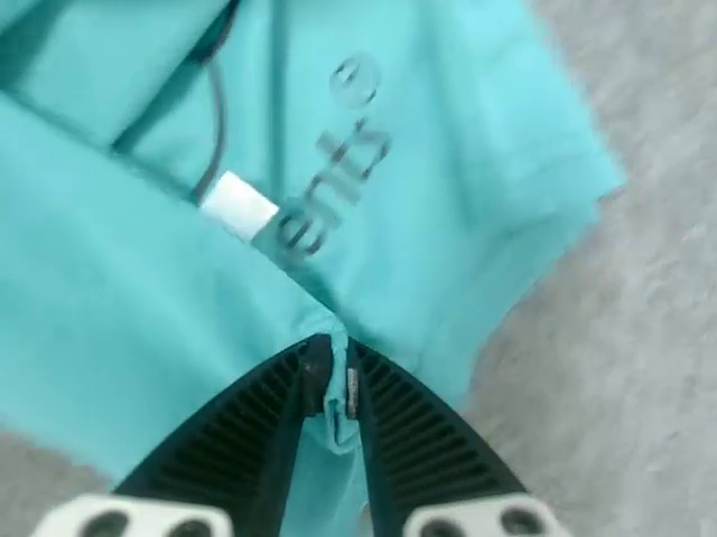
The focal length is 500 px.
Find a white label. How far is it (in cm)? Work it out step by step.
Position in the image: (240, 206)
Endpoints: (210, 187), (263, 226)
Size in pixels = √((263 − 210)² + (226 − 187)²) = 66 px
Actual size ≈ 1.6 cm
Distance from the camera = focal length × actual size / size in pixels = 500 × 1.6 / 66 = 12.1 cm
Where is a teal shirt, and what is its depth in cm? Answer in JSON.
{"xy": [169, 224], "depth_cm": 12.2}
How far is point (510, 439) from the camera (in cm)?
17.2
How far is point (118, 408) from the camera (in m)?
0.126
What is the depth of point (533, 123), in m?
0.130
